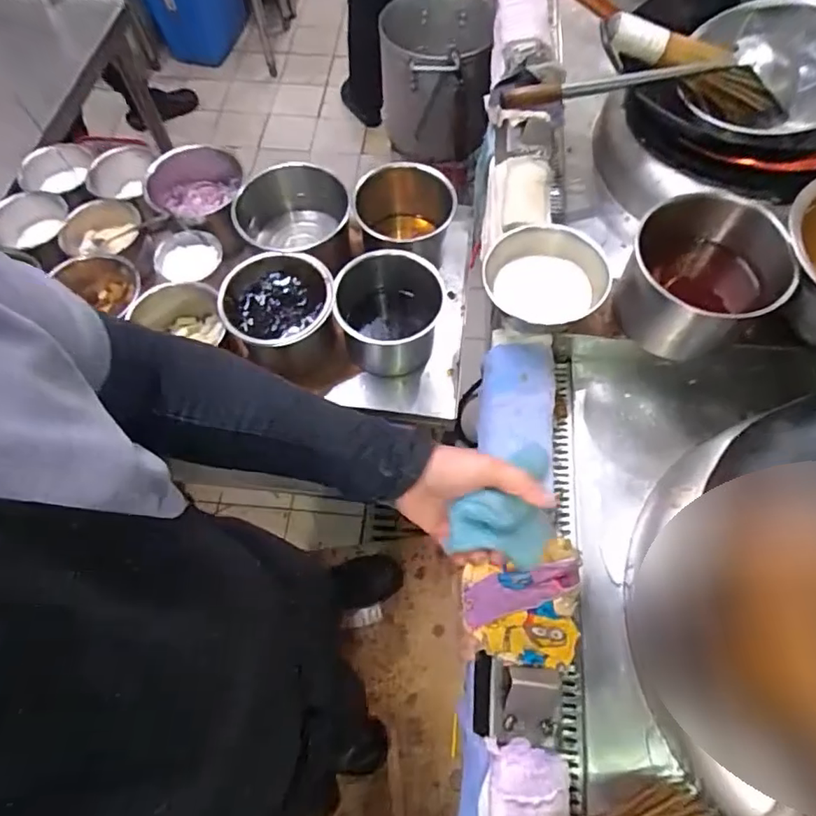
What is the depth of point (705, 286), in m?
0.679
